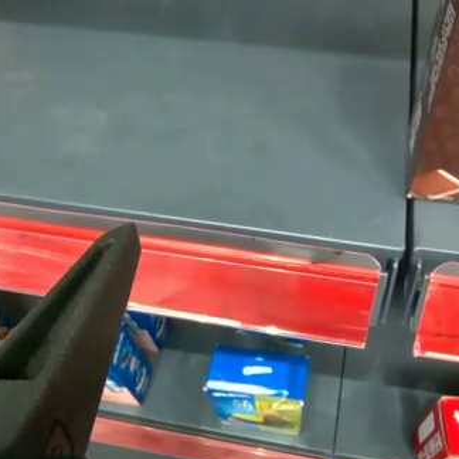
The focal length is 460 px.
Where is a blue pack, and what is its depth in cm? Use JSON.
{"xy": [255, 387], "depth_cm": 45.1}
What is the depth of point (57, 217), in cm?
21.1
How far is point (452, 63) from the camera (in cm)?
15.4
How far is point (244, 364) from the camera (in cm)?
46.1
